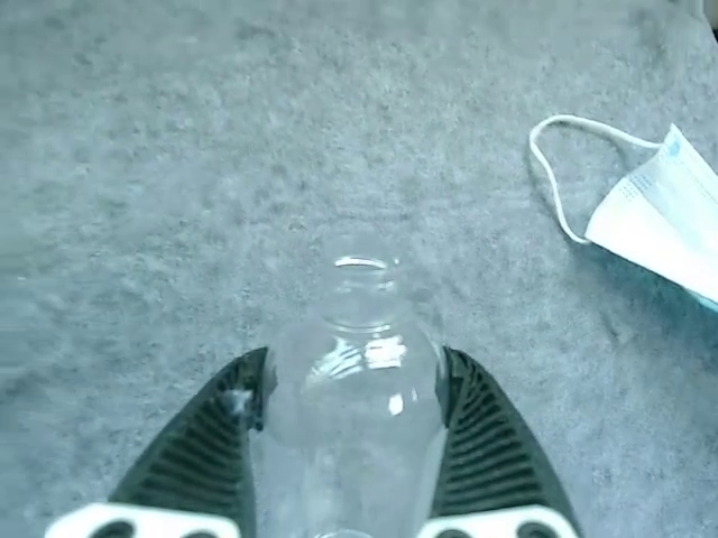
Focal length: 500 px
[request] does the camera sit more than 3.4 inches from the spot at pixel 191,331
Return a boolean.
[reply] True
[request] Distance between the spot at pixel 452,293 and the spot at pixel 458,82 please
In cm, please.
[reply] 11.2 centimetres
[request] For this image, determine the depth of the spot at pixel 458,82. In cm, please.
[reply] 26.2 centimetres
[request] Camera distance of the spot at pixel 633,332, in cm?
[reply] 25.9 centimetres
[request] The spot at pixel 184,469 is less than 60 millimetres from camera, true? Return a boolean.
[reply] False
